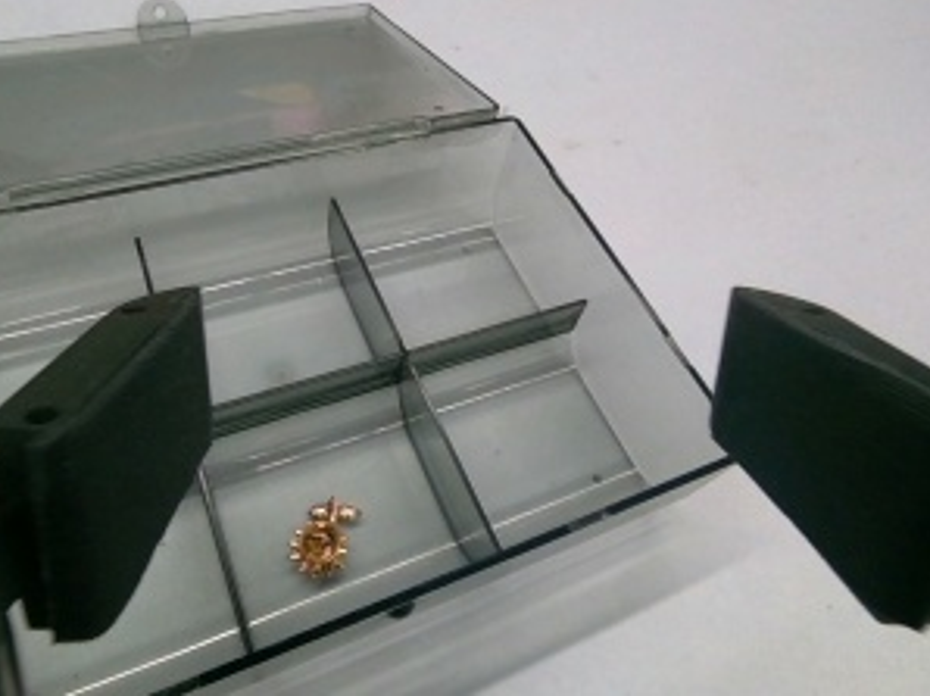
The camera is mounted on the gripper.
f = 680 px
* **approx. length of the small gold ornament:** 21 mm
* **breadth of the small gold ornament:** 15 mm
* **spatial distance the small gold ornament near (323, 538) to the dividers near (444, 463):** 37 mm
